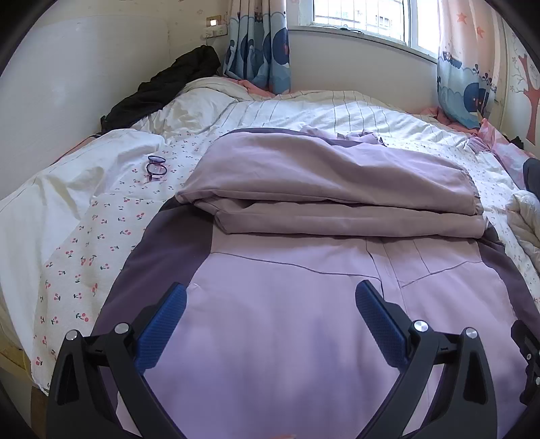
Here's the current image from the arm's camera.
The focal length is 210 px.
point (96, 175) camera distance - 312 mm
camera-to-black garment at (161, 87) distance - 605 mm
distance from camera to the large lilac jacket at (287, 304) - 139 mm
